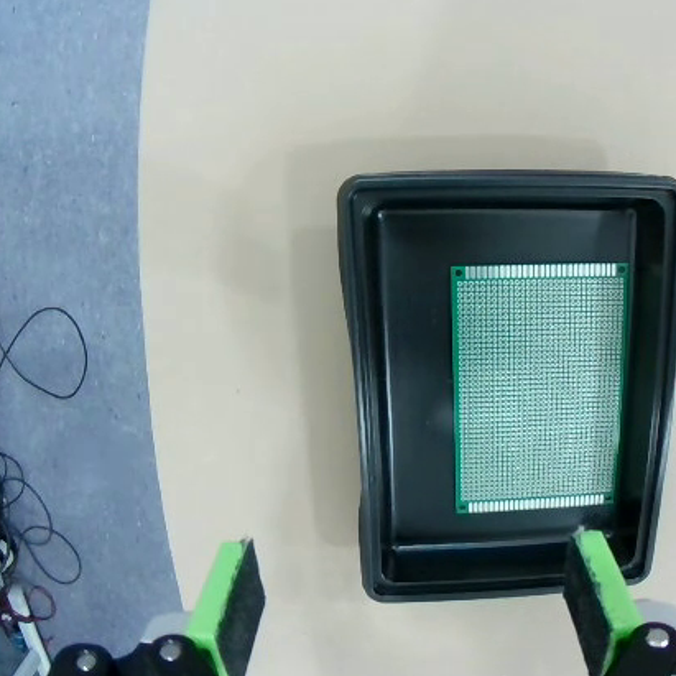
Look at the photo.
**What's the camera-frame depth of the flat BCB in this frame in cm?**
That's 26.4 cm.

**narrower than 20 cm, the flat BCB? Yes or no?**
yes

